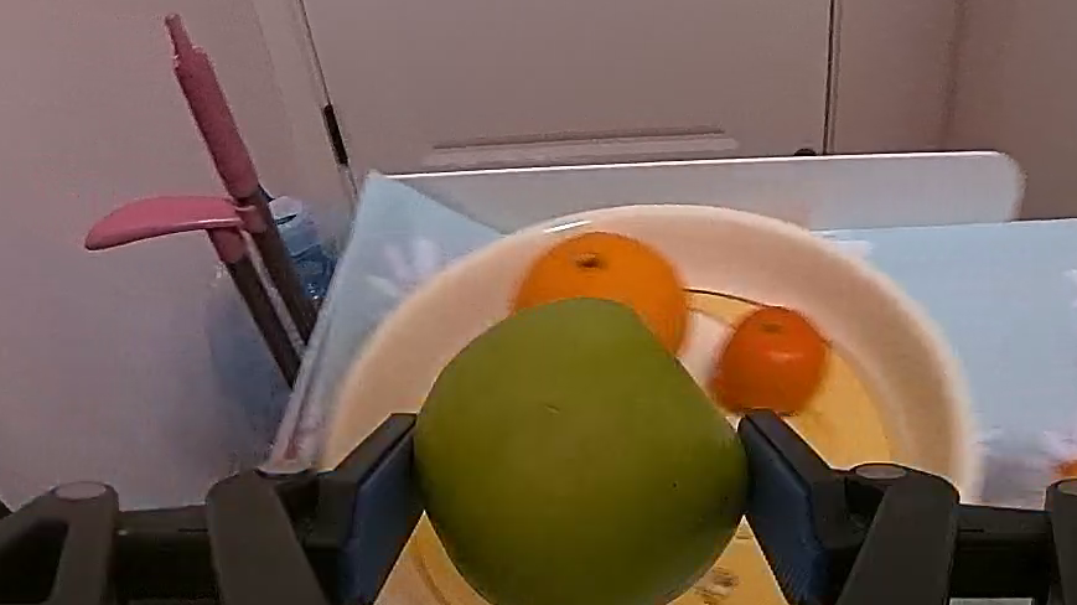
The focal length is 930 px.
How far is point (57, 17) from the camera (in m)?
0.820
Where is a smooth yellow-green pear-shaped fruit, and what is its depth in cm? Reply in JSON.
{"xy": [584, 481], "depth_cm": 11.9}
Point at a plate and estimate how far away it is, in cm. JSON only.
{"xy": [894, 392], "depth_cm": 29.9}
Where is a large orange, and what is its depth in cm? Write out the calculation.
Pixel: (591, 263)
Endpoints: (533, 263), (687, 305)
Span in pixels = √((687 − 533)² + (305 − 263)²) = 160 px
True span ≈ 5.3 cm
Distance from the camera = focal length × true span / span in pixels = 930 × 5.3 / 160 = 30.8 cm
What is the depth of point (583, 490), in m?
0.119
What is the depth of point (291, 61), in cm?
134.3
